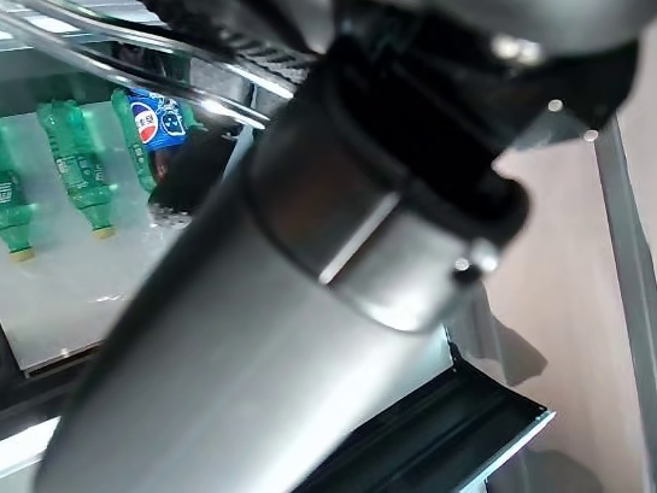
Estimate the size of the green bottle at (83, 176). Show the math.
Actual span ≈ 22.6 cm
Opposite edges: (55, 102), (106, 237)
Span in pixels = √((106 − 55)² + (237 − 102)²) = 144 px
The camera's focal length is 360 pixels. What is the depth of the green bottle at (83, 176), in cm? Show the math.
Depth = focal length × actual span / span in pixels = 360 × 22.6 / 144 = 56.5 cm
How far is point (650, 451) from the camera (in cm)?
80.9
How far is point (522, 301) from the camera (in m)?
1.005
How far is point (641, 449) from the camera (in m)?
0.826
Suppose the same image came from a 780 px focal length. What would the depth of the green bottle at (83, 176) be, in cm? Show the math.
Depth = focal length × actual span / span in pixels = 780 × 22.6 / 144 = 122.4 cm
